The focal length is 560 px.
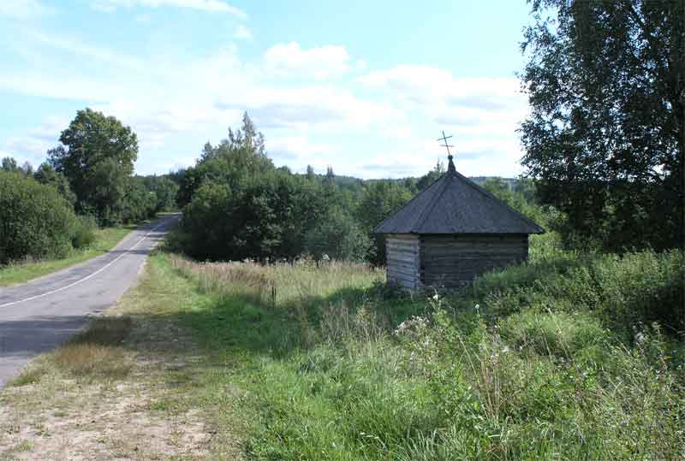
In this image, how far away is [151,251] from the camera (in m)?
50.6

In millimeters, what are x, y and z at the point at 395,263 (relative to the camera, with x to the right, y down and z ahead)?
(1599, 1014, 16859)

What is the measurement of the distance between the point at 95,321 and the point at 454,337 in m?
10.3

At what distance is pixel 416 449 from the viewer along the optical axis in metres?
4.11

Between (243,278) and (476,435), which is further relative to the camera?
(243,278)

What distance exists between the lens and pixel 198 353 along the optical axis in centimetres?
995

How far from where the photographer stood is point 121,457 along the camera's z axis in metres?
4.97

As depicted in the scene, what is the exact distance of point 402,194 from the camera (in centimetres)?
6581

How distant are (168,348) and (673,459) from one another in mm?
8883

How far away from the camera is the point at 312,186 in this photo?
5225 centimetres

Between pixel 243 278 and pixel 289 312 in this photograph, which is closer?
pixel 289 312

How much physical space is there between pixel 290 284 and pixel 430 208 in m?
4.70

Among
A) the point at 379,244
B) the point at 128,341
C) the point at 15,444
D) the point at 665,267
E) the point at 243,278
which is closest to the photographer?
the point at 15,444

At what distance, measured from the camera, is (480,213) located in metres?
15.5

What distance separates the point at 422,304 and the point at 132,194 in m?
74.1

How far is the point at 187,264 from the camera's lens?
1259 inches

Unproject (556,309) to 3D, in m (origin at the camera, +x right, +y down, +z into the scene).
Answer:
(3.57, 1.31, 9.23)

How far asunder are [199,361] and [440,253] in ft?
25.9

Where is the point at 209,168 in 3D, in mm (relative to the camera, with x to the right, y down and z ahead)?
(-18770, -8811, 78250)

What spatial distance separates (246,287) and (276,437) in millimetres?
13140

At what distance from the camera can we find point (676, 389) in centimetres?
509

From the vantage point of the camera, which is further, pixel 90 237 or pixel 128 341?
pixel 90 237

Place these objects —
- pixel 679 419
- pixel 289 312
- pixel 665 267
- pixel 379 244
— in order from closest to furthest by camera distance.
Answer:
pixel 679 419
pixel 665 267
pixel 289 312
pixel 379 244
